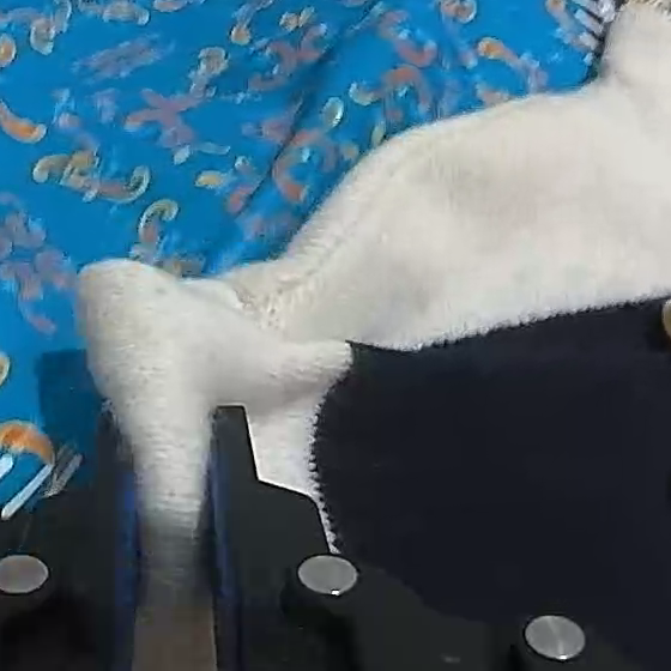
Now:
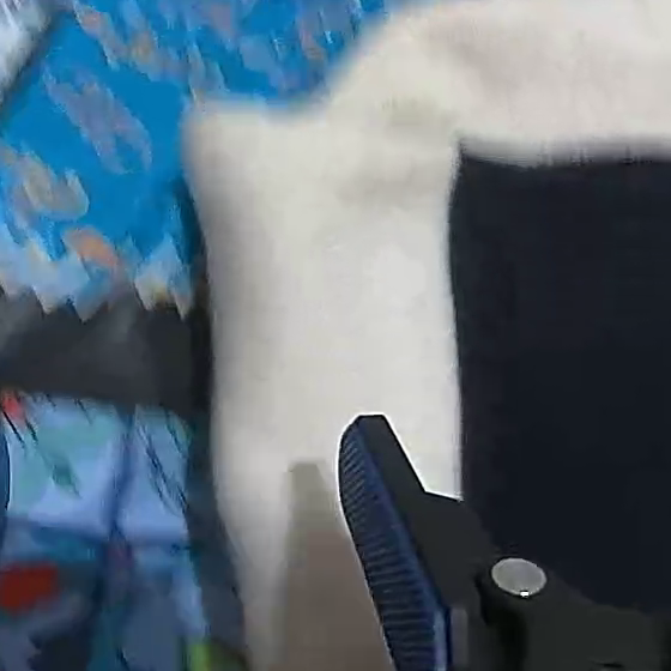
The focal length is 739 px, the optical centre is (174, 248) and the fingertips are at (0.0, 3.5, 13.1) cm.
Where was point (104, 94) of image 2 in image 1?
[29, 223]
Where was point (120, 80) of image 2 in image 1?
[49, 203]
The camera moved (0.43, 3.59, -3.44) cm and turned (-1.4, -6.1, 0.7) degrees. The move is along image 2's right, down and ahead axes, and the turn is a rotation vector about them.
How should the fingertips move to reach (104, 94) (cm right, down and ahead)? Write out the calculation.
Same point in image 1: (29, 223)
Lens distortion: small
Without the rotation = (29, 223) rotated by (1.4, 6.1, -0.7) degrees = (109, 207)
Disparity in y = 207 - 94 = 113 px
Pixels from centre = 207 - 248 = -41 px
Depth = (focal length · move down - pixels from centre · move ahead) / disparity = (739 · 3.59 - (-41) · (-3.44)) / 113 = (2653.01 - 141.04) / 113 = 2511.97 / 113 = 22.2 cm
Right of the camera = (x - centre x) · depth / focal length = (104 - 174) · 22.2 / 739 = -2.1 cm
Down from the camera = (y - centre y) · depth / focal length = (94 - 248) · 22.2 / 739 = -4.6 cm
From the fingertips = (right, down, depth) - fingertips = (-2.1, -4.6, 22.2) - (0.0, 3.5, 13.1) = (-2.1, -8.1, 9.1) cm
If I closed now, would that point be between the fingertips? no
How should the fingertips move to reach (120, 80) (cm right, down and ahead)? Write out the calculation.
Same point in image 1: (49, 203)
Lens distortion: small
Without the rotation = (49, 203) rotated by (1.4, 6.1, -0.7) degrees = (128, 187)
Disparity in y = 187 - 80 = 107 px
Pixels from centre = 187 - 248 = -61 px
Depth = (focal length · move down - pixels from centre · move ahead) / disparity = (739 · 3.59 - (-61) · (-3.44)) / 107 = (2653.01 - 209.84) / 107 = 2443.17 / 107 = 22.8 cm
Right of the camera = (x - centre x) · depth / focal length = (120 - 174) · 22.8 / 739 = -1.7 cm
Down from the camera = (y - centre y) · depth / focal length = (80 - 248) · 22.8 / 739 = -5.2 cm
From the fingertips = (right, down, depth) - fingertips = (-1.7, -5.2, 22.8) - (0.0, 3.5, 13.1) = (-1.7, -8.7, 9.7) cm
If I closed now, would that point be between the fingertips? no
